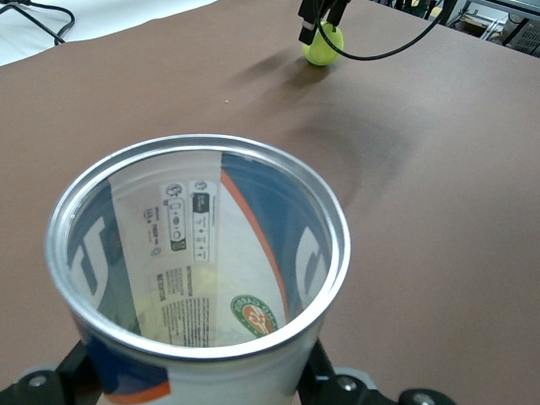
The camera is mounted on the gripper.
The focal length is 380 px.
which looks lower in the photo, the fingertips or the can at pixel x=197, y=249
the fingertips
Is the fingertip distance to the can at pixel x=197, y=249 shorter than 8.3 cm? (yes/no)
yes
